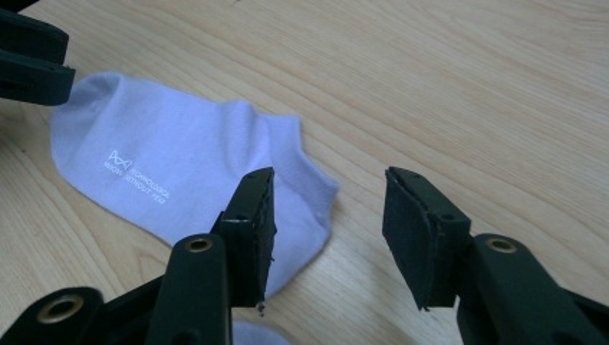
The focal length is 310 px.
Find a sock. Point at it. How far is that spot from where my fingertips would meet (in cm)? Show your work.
Where the fingertips would meet: at (328, 190), depth ≈ 11.2 cm
Sock: at (157, 148), depth ≈ 17.3 cm
Forward = object depth − fingertip depth = 17.3 − 11.2 = 6.1 cm
Right of the fingertips ≈ -9.0 cm
Down from the fingertips ≈ -2.0 cm
Total distance = √(forward² + right² + down²) = √(6.1² + (-9.0)² + (-2.0)²) = 11.1 cm
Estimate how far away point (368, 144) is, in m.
0.162
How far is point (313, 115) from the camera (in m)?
0.176
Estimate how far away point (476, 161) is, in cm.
15.0
